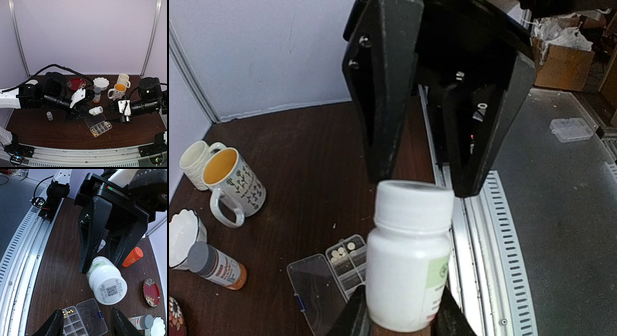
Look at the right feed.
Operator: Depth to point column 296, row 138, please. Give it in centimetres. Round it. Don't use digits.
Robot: fifty-four centimetres
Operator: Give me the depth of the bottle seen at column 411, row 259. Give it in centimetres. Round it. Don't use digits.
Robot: seven centimetres
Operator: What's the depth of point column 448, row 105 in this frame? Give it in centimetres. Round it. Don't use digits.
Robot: fifteen centimetres
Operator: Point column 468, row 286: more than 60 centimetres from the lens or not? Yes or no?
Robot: no
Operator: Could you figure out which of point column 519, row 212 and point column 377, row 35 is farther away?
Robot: point column 519, row 212
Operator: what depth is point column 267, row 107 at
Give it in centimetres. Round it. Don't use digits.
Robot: sixty-seven centimetres
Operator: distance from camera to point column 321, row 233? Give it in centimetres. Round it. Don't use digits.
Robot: thirty-eight centimetres
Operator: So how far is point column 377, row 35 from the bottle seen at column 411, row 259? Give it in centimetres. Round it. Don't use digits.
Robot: eight centimetres
